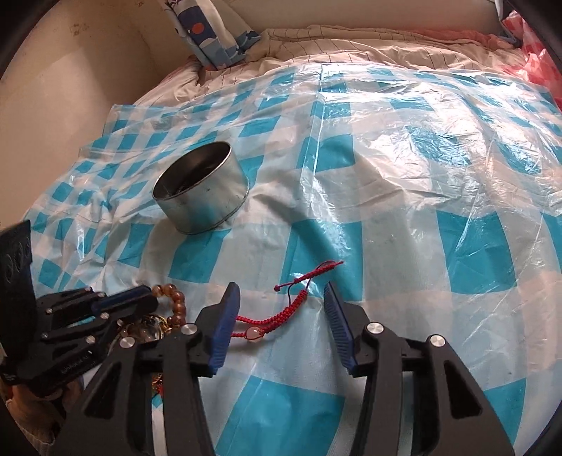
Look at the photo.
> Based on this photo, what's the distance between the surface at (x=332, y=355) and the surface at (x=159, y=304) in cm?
14.6
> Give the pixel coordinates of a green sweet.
not in view
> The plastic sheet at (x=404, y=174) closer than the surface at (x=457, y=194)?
no
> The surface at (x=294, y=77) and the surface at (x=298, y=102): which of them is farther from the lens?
surface at (x=294, y=77)
